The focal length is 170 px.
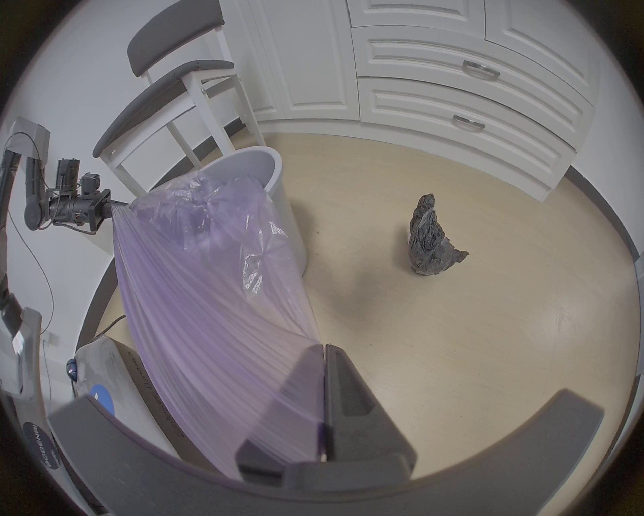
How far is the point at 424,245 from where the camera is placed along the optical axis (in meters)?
0.232

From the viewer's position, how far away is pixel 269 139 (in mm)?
828

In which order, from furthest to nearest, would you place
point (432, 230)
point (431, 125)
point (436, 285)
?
point (431, 125)
point (436, 285)
point (432, 230)

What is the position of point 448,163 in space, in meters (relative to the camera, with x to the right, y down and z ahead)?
(0.469, -0.355, 0.508)

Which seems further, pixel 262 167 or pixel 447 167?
pixel 447 167

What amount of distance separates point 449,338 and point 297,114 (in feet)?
3.365

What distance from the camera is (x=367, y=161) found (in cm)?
57.5

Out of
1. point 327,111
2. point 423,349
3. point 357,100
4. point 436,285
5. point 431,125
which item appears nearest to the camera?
point 423,349

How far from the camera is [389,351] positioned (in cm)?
28.9

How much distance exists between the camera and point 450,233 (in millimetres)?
377

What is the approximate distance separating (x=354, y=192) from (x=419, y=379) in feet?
1.631

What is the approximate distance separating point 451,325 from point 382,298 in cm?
15.4

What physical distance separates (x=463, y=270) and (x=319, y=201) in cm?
42.3

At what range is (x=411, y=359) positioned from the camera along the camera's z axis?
0.895ft

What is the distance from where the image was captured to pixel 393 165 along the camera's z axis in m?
0.540

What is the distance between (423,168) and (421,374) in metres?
0.609

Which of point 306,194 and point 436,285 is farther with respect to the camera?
point 306,194

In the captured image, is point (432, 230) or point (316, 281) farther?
point (316, 281)

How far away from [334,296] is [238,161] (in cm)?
33.1

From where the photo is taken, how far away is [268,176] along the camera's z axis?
0.277 metres

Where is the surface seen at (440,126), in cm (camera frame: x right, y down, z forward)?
(40.6, -45.7, 43.3)

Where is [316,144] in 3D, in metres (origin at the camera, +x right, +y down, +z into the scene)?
(-0.027, -0.519, 0.701)

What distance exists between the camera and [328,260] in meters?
0.406
